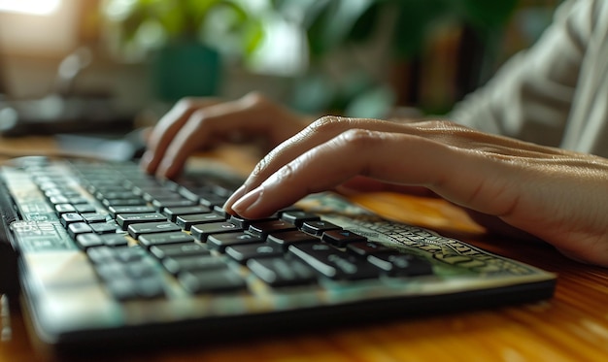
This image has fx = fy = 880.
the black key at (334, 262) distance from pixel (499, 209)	9.9 cm
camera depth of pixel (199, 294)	33.5 cm
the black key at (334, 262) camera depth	36.2 cm
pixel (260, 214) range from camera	42.0 cm
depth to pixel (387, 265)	36.4 cm
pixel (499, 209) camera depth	41.6 cm
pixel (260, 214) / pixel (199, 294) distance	9.2 cm
